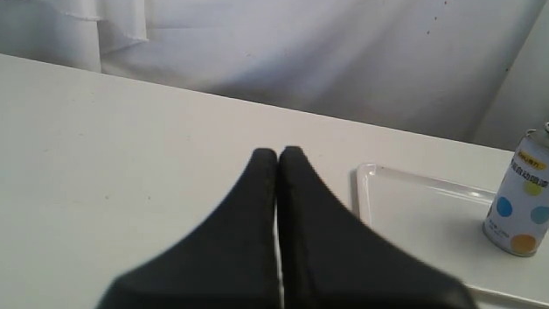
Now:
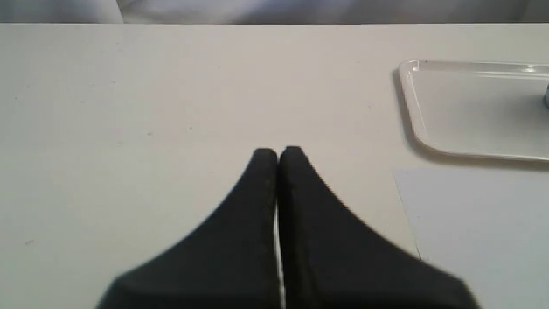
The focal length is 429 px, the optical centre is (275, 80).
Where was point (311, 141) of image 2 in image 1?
hidden
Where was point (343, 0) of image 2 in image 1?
[315, 88]
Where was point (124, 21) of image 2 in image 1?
[103, 70]
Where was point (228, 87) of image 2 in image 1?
[194, 160]
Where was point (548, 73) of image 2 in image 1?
[490, 200]
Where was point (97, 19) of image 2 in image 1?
[77, 65]
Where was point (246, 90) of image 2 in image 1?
[211, 166]
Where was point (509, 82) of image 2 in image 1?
[454, 202]
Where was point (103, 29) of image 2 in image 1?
[81, 75]
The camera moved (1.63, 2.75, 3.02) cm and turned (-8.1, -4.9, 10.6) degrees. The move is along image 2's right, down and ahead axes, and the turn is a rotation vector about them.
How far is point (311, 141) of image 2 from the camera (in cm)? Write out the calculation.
In image 1: hidden, so can't triangulate
Depth by eye ≈ 44.0 cm
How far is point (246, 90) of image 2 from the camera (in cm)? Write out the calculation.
In image 1: (211, 166)
Lens distortion: small
With the camera's turn undone = (211, 166) rotated by (8.1, 4.9, -10.6) degrees = (260, 111)
Parallax in y = 111 − 90 = 21 px
Pixels from centre = 111 − 80 = 31 px
Depth = (focal length × move down − pixels from centre × move ahead) / parallax = (429 × 2.75 − 31 × 3.02) / 21 = (1179.75 − 93.62) / 21 = 1086.13 / 21 = 51.7 cm
